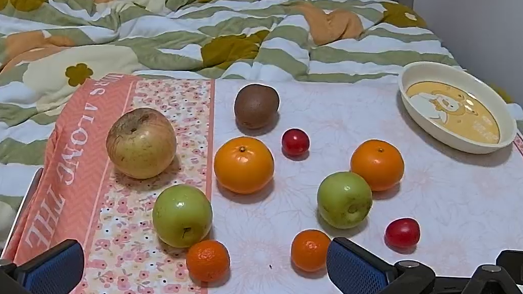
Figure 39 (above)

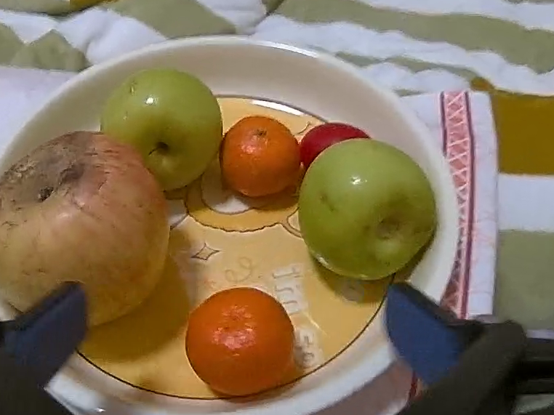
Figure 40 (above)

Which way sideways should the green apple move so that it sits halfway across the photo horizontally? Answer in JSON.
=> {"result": "left"}
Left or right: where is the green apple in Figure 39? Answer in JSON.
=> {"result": "left"}
